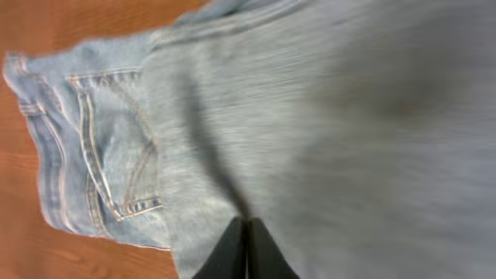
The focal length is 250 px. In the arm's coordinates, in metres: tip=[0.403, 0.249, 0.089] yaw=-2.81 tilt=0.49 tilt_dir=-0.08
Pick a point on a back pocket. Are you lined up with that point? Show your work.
Back pocket: pixel (118, 143)
Spot straight below the gripper: (306, 158)
Offset right in the picture ≈ -0.173 m
Offset up in the picture ≈ -0.004 m
Picture right, in the arm's axes = (cos(yaw), sin(yaw)) = (cos(-2.81), sin(-2.81)) = (-0.946, -0.326)
Picture up, in the arm's axes = (-sin(yaw), cos(yaw)) = (0.326, -0.946)
Move = offset right × picture right + offset up × picture up = -0.173 × (-0.946, -0.326) + (-0.004) × (0.326, -0.946) = (0.162, 0.060) m
Target = tip + move = (0.403, 0.249) + (0.162, 0.060) = (0.565, 0.309) m
Distance to move = √(0.162² + 0.060²) = 0.173 m
Lined up (within 0.02 m)? 0.173 ≥ 0.02, so no
